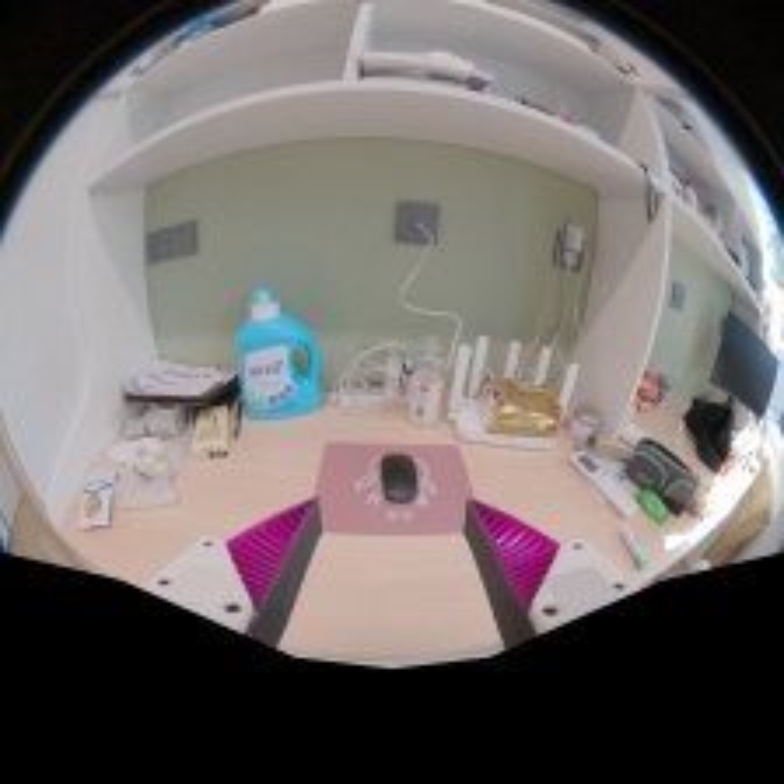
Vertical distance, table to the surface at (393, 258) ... 0.326m
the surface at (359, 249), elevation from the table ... 0.344m
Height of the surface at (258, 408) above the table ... 0.032m
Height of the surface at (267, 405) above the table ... 0.038m
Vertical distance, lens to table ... 0.383m
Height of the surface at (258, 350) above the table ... 0.162m
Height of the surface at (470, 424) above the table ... 0.031m
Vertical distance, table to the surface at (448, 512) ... 0.000m
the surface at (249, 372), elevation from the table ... 0.117m
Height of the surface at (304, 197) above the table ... 0.464m
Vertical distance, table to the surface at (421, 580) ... 0.000m
